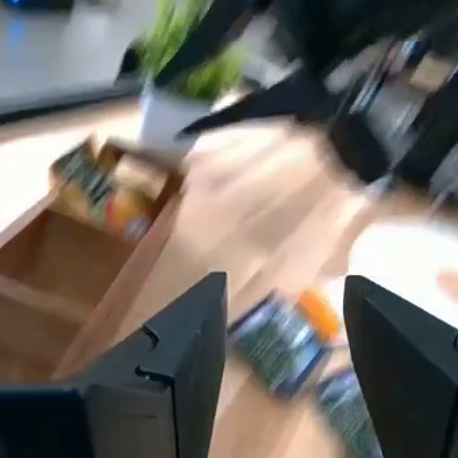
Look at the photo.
### If a card slides sideways across the lens and the dark sachet located at column 274, row 339 is still visible after the potted plant is hidden, which side did the card come from, left or right?
Left.

### If someone wants the gripper to touch the potted plant, which way, left or right, should they move it in the camera's view?
Left.

